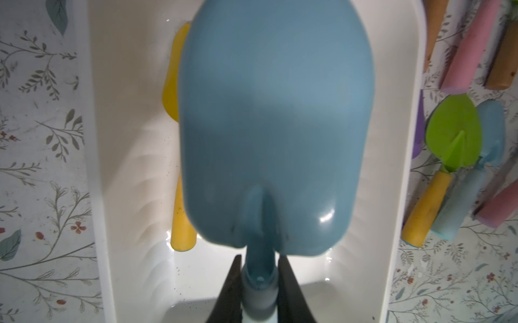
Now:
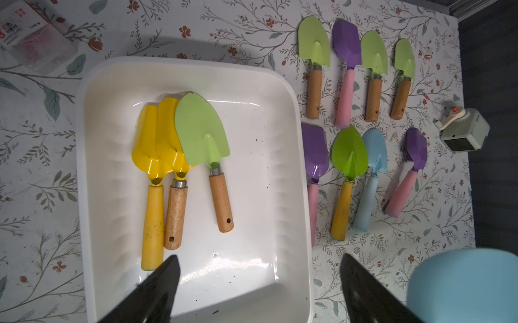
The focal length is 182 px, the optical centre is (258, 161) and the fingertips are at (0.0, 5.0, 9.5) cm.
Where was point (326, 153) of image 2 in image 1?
[424, 128]
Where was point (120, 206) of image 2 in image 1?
[147, 165]
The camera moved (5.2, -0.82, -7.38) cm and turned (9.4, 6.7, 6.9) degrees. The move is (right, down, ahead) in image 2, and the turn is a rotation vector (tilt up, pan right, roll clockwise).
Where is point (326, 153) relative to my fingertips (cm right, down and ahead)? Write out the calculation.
Same point in image 1: (424, 128)
Lens distortion: small
Without the rotation = (424, 128) rotated by (-9.4, -6.7, -6.9) degrees = (383, 143)
Shift in x = 383 - 326 = 57 px
Pixels from centre = 383 - 258 = 125 px
Depth = (focal length · move right - pixels from centre · move ahead) / shift = (182 · 5.2 - 125 · (-7.38)) / 57 = (946.4 - (-922.5)) / 57 = 1868.9 / 57 = 32.8 cm
Right of the camera = (x - centre x) · depth / focal length = (326 - 258) · 32.8 / 182 = 12.3 cm
Down from the camera = (y - centre y) · depth / focal length = (153 - 161) · 32.8 / 182 = -1.4 cm
From the fingertips = (right, down, depth) - fingertips = (12.3, -1.4, 32.8) - (0.0, 5.0, 9.5) = (12.3, -6.4, 23.3) cm
Would the fingertips close on that exact spot? no
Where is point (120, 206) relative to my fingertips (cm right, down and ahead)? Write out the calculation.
Same point in image 1: (147, 165)
Lens distortion: small
Without the rotation = (147, 165) rotated by (-9.4, -6.7, -6.9) degrees = (115, 213)
Shift in y = 213 - 206 = 7 px, too small to triangulate
Depth by eye ≈ 22.6 cm
Right of the camera ≈ -17.2 cm
Down from the camera ≈ 5.2 cm
From the fingertips = (right, down, depth) - fingertips = (-17.2, 5.2, 22.6) - (0.0, 5.0, 9.5) = (-17.2, 0.2, 13.1) cm
Would the fingertips close on that exact spot? no
